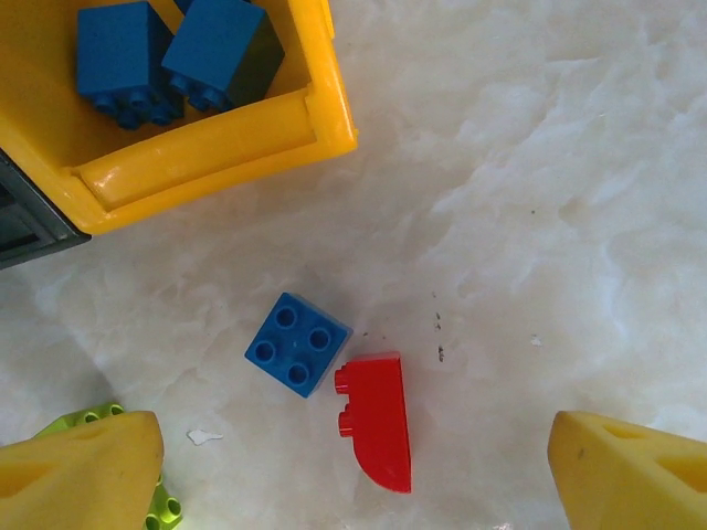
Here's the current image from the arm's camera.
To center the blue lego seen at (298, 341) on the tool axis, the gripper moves 2.2 centimetres left and 3.0 centimetres down.
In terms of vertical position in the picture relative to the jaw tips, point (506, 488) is further down.
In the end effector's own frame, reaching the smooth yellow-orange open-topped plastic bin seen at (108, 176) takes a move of 9.4 centimetres left, 3.3 centimetres up and 9.7 centimetres forward.
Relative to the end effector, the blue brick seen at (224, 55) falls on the left.
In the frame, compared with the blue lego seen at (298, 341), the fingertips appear lower.
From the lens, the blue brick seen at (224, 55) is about 17.6 centimetres away.
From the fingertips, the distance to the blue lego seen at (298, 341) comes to 8.6 centimetres.
